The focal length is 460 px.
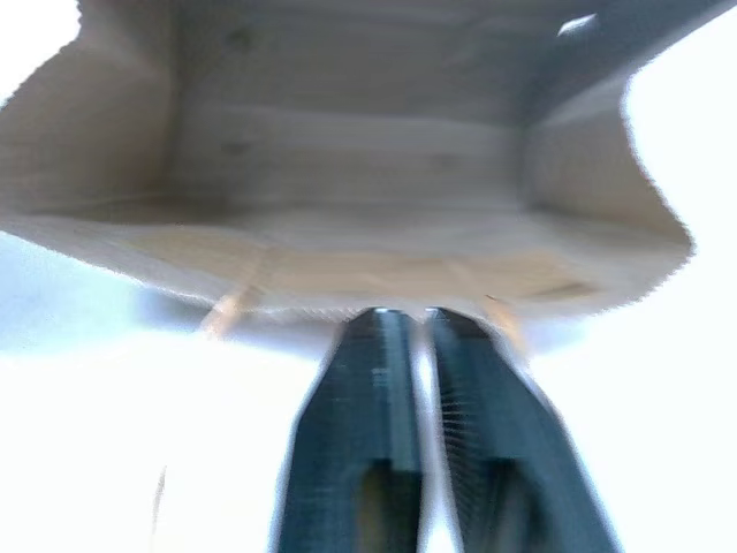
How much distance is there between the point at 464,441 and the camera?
0.203 ft

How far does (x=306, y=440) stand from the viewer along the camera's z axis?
0.193 feet

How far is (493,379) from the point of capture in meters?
0.066

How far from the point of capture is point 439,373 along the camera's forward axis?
0.243ft

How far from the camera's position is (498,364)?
0.069m

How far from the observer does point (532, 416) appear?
0.062 metres

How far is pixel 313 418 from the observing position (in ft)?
0.201

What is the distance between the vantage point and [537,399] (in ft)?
0.212
